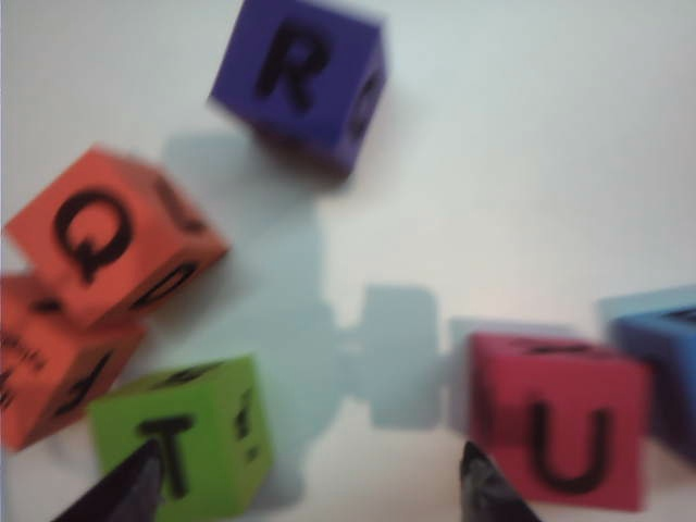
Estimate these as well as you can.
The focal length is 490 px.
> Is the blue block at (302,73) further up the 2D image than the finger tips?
yes
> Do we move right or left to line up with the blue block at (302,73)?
left
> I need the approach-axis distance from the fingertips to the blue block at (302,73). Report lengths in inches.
5
